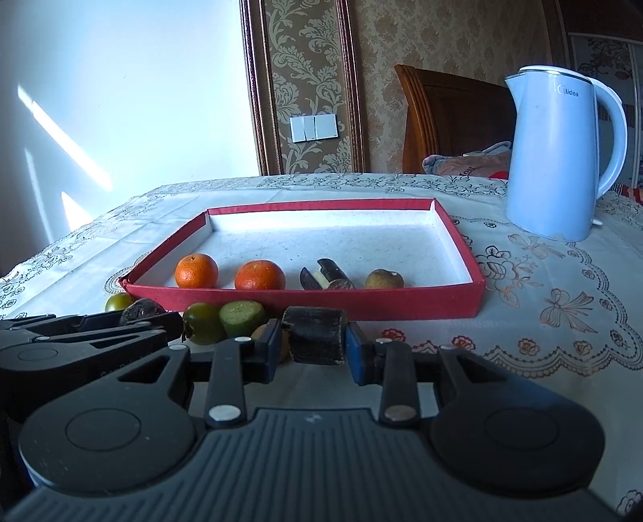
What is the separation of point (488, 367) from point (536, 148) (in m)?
0.38

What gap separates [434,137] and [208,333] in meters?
1.22

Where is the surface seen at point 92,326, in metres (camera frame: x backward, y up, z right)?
(-0.156, -0.048, -0.147)

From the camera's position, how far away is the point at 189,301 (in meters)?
0.24

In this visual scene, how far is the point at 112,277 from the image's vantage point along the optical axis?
0.33 meters

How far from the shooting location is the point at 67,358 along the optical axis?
0.234ft

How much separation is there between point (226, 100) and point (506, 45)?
182.5cm

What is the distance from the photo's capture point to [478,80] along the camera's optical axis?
124.6 centimetres

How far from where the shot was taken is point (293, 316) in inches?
5.81

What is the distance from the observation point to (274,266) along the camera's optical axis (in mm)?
255

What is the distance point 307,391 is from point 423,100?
4.117 ft

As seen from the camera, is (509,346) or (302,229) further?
(302,229)

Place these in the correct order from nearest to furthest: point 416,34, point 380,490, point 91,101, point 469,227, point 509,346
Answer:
point 380,490, point 509,346, point 469,227, point 91,101, point 416,34

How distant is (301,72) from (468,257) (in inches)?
37.07

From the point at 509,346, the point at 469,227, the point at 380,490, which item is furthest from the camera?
the point at 469,227

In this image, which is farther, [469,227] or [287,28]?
[287,28]

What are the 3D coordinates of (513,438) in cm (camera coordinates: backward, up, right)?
(-4.1, -3.7, 4.0)

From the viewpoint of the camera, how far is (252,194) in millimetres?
587

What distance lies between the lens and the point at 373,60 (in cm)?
103.4

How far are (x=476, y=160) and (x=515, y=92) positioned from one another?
881 millimetres

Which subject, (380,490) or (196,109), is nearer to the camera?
(380,490)

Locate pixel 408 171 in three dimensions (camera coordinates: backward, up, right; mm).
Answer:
(-1230, 362, 420)

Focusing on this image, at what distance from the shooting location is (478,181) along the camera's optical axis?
0.55 meters
